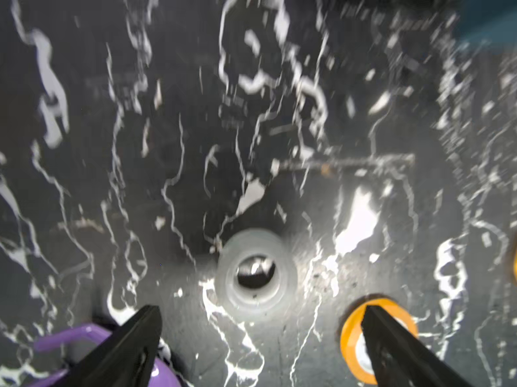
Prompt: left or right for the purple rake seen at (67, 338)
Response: left

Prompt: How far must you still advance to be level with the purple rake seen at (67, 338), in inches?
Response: 0.5

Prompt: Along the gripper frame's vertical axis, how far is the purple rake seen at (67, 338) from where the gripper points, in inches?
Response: 1.5 down

